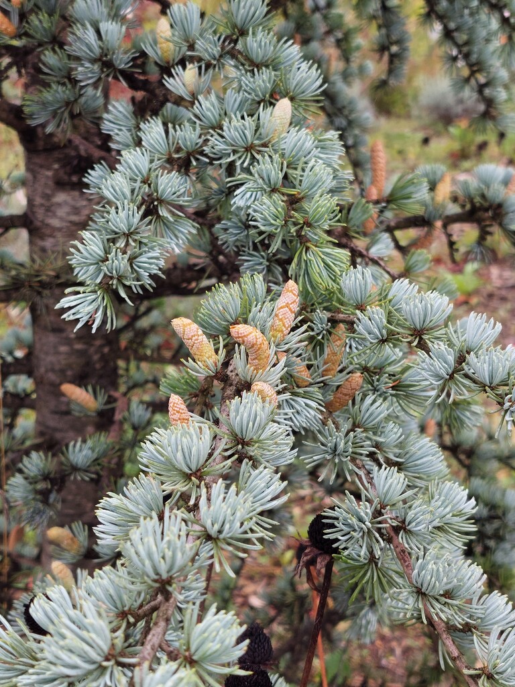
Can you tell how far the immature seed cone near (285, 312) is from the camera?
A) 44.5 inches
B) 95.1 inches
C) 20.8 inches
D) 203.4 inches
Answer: C)
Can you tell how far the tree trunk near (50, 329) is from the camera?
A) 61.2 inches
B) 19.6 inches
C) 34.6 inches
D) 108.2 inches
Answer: C)
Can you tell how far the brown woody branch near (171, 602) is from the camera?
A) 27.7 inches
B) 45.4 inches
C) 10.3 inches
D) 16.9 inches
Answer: D)
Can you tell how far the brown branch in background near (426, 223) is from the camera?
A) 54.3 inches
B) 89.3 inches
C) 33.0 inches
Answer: C)
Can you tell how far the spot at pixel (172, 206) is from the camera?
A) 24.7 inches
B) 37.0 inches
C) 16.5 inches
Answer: A)
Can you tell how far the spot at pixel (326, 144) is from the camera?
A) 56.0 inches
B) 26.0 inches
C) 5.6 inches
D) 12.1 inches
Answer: B)
